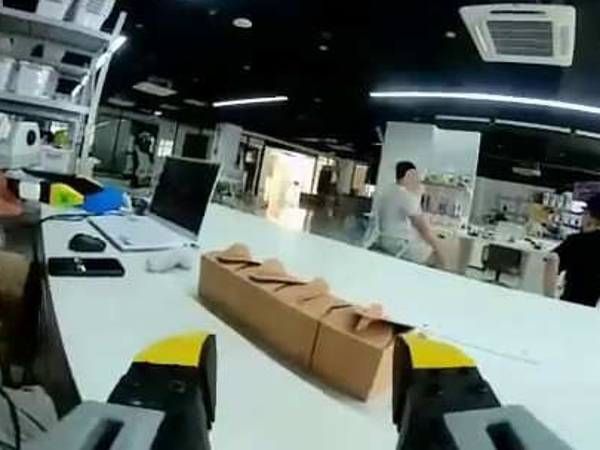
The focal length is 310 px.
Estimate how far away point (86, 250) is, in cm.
59.9
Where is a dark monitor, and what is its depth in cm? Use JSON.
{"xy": [185, 184], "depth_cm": 96.5}
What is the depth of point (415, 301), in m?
0.72
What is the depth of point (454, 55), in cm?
282.0
